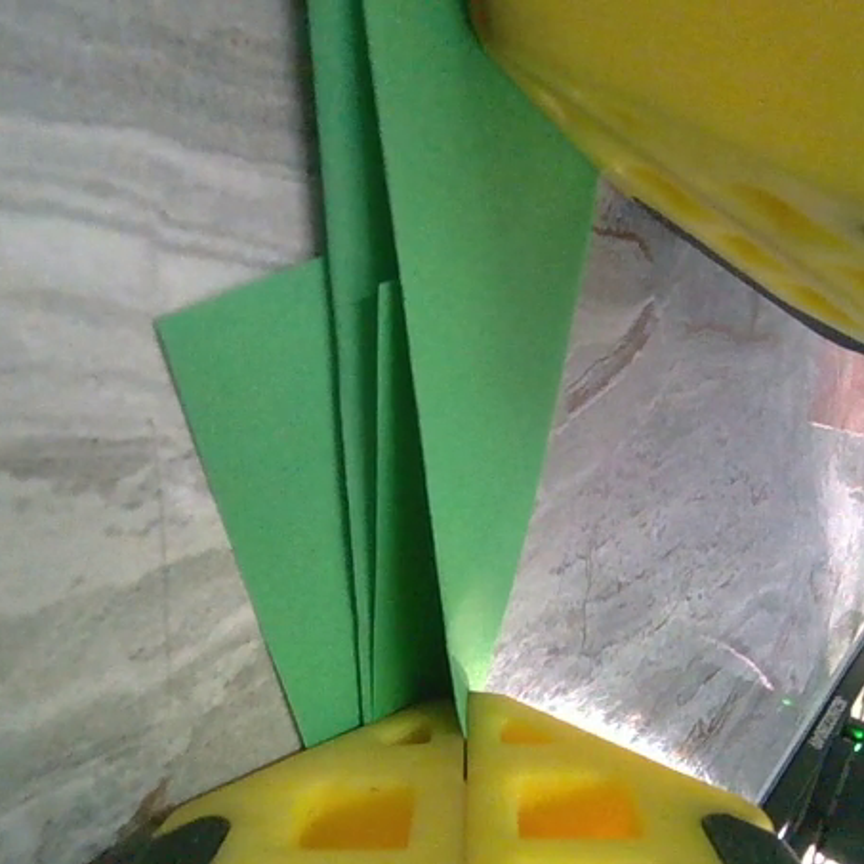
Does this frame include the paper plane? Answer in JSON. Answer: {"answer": true}
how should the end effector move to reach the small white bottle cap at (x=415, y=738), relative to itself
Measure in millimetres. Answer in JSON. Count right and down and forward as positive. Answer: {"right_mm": null, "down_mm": null, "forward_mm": null}
